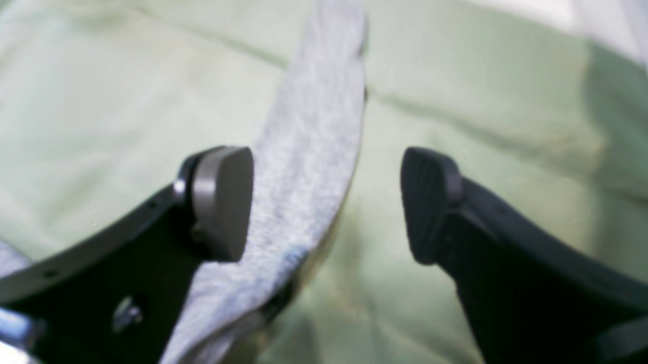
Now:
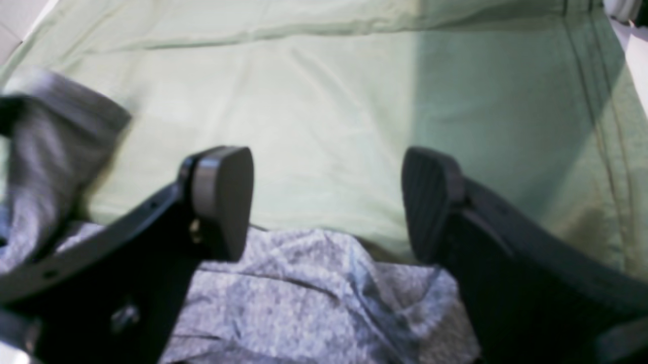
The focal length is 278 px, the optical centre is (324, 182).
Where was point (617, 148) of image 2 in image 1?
out of view
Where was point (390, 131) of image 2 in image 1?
hidden
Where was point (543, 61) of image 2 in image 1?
out of view
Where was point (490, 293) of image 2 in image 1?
on the gripper
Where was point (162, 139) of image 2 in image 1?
hidden
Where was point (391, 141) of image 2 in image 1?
hidden
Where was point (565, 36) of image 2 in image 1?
out of view
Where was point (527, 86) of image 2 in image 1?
out of view
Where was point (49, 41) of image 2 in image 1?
out of view
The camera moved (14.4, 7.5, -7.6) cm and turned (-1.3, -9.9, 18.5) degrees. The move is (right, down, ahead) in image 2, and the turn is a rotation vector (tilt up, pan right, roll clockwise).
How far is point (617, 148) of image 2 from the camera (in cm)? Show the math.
Match in image 1: out of view, so can't triangulate
Depth ≈ 18.8 cm
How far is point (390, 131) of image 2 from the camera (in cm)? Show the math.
Match in image 1: hidden, so can't triangulate
Depth ≈ 23.8 cm
